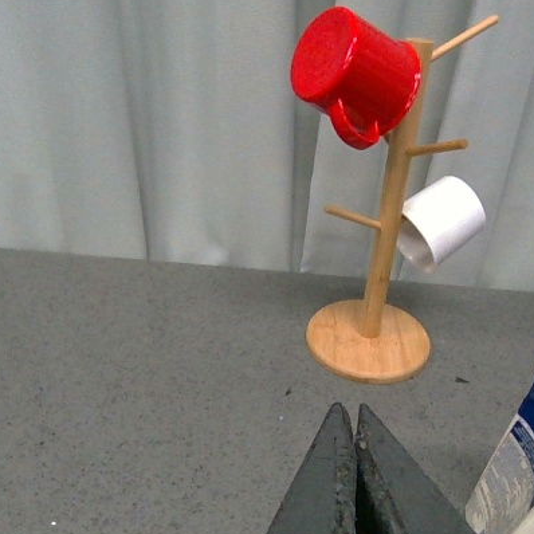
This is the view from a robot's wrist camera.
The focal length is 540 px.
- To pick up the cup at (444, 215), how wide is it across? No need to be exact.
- Roughly 6 cm
